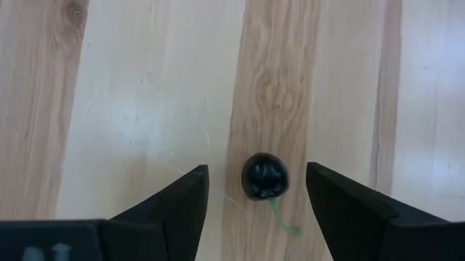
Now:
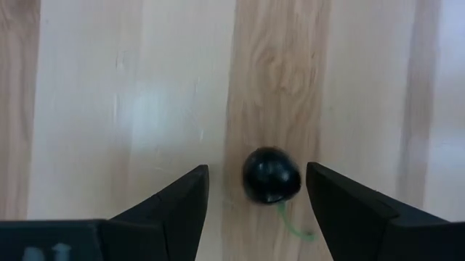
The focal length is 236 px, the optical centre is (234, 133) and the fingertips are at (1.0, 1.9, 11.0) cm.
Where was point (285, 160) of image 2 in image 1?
[277, 163]
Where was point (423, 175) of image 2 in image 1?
[389, 183]
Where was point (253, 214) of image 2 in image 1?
[250, 209]
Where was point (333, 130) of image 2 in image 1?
[317, 142]
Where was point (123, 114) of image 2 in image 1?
[144, 123]
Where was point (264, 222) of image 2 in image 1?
[258, 216]
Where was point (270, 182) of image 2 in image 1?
[264, 181]
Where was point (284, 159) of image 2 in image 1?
[277, 163]
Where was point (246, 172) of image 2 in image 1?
[244, 173]
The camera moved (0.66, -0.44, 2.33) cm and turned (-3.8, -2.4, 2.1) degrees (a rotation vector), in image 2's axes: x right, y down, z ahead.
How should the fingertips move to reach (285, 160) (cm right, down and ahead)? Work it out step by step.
Match in image 1: (277, 163)
Lens distortion: small
With the camera's turn undone = (277, 163) rotated by (3.8, 2.4, -2.1) degrees = (288, 146)
Disparity in y = 146 − 160 = -14 px
Pixels from centre = 146 − 133 = 13 px
Depth = (focal length × move down − pixels from centre × move ahead) ÷ disparity = (236 × (-0.44) − 13 × 2.33) ÷ (-14) = (-103.84 − 30.29) ÷ (-14) = -134.13 ÷ (-14) = 9.6 cm
Right of the camera = (x − centre x) × depth ÷ focal length = (285 − 234) × 9.6 ÷ 236 = 2.1 cm
Down from the camera = (y − centre y) × depth ÷ focal length = (160 − 133) × 9.6 ÷ 236 = 1.1 cm
From the fingertips = (right, down, depth) − fingertips = (2.1, 1.1, 9.6) − (1.0, 1.9, 11.0) = (1.1, -0.8, -1.4) cm
Between the fingers? maybe
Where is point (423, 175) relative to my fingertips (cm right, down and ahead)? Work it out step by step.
Match in image 1: (389, 183)
Lens distortion: small
With the camera's turn undone = (389, 183) rotated by (3.8, 2.4, -2.1) degrees = (403, 162)
Disparity in x = 403 − 423 = -20 px
Pixels from centre = 403 − 234 = 169 px
Depth = (focal length × move right − pixels from centre × move ahead) ÷ disparity = (236 × 0.66 − 169 × 2.33) ÷ (-20) = (155.76 − 393.77) ÷ (-20) = -238.01 ÷ (-20) = 11.9 cm
Right of the camera = (x − centre x) × depth ÷ focal length = (423 − 234) × 11.9 ÷ 236 = 9.5 cm
Down from the camera = (y − centre y) × depth ÷ focal length = (175 − 133) × 11.9 ÷ 236 = 2.1 cm
From the fingertips = (right, down, depth) − fingertips = (9.5, 2.1, 11.9) − (1.0, 1.9, 11.0) = (8.5, 0.2, 0.9) cm
Between the fingers? no
